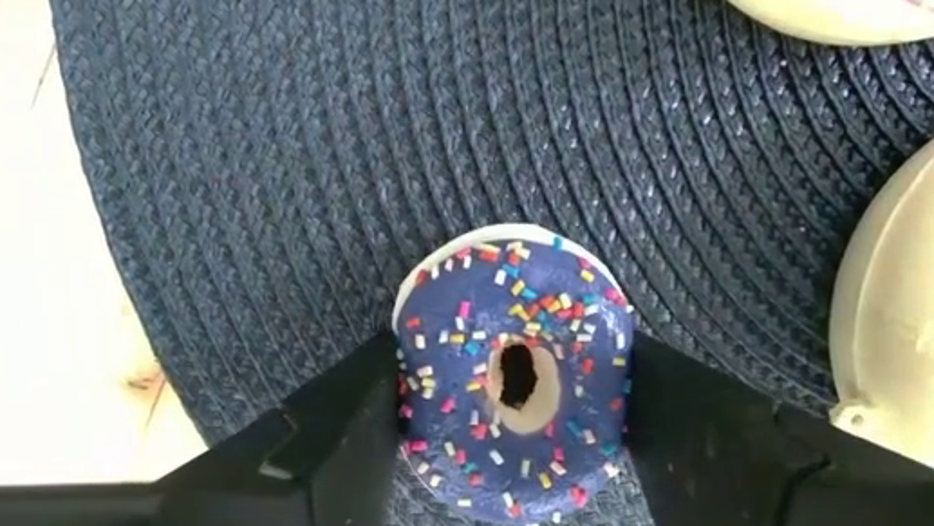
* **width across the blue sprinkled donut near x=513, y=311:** 3.7 centimeters
